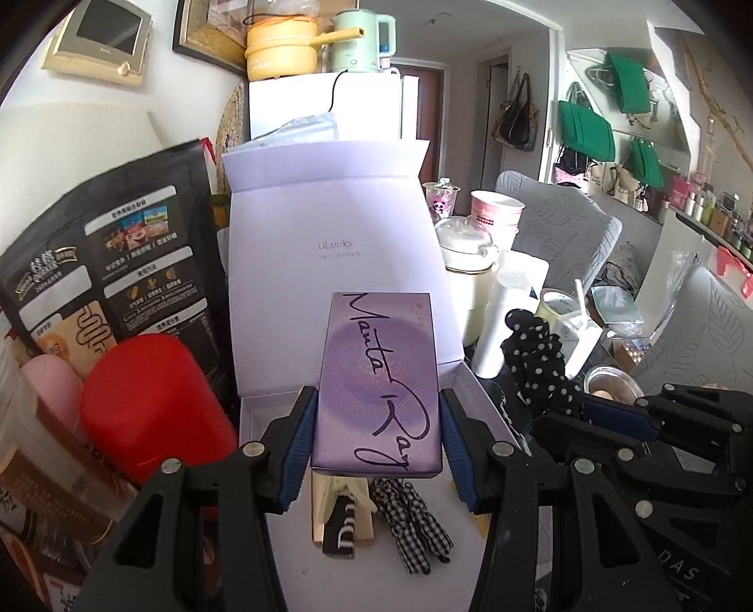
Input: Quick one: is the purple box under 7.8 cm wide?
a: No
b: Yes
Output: b
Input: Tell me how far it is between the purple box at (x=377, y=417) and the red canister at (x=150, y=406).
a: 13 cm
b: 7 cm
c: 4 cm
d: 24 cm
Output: a
